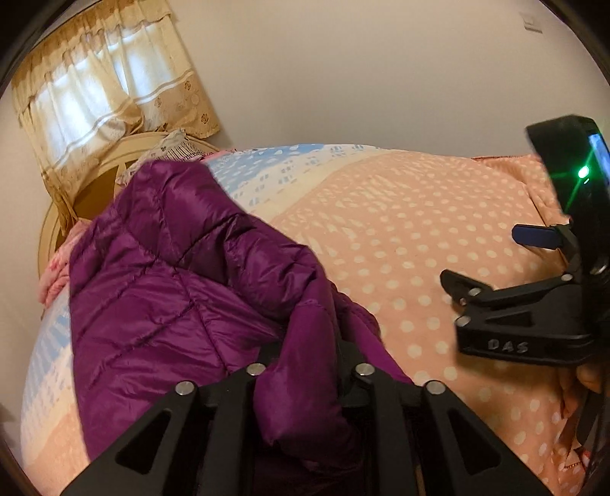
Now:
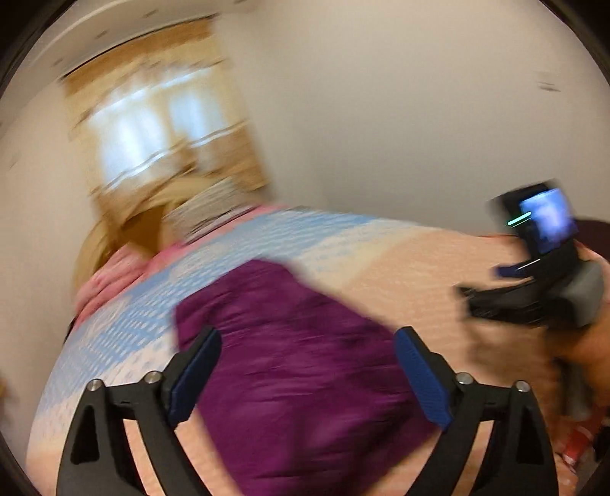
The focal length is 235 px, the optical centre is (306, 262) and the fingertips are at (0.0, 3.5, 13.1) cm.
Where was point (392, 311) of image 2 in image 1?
[337, 241]
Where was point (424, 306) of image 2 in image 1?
[381, 230]
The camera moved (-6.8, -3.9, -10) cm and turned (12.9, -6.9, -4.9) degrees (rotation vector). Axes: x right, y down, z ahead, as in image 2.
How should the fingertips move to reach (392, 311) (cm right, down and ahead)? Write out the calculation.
In image 1: (337, 241)
Lens distortion: too large to triangulate
Estimated depth ≈ 34.2 cm
Right of the camera ≈ 13.4 cm
Down from the camera ≈ 7.6 cm
Offset = (right, down, depth) - fingertips = (13.4, 7.6, 34.2) - (0.0, 3.5, 13.1) = (13.4, 4.1, 21.1) cm
If I closed now, would that point be between the fingertips? no
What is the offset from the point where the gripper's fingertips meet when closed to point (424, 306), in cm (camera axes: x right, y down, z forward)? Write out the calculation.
In image 1: (381, 230)
Lens distortion: too large to triangulate
Estimated depth ≈ 32.0 cm
Right of the camera ≈ 17.9 cm
Down from the camera ≈ 6.7 cm
Offset = (right, down, depth) - fingertips = (17.9, 6.7, 32.0) - (0.0, 3.5, 13.1) = (17.9, 3.2, 18.9) cm
If I closed now, would that point be between the fingertips? no
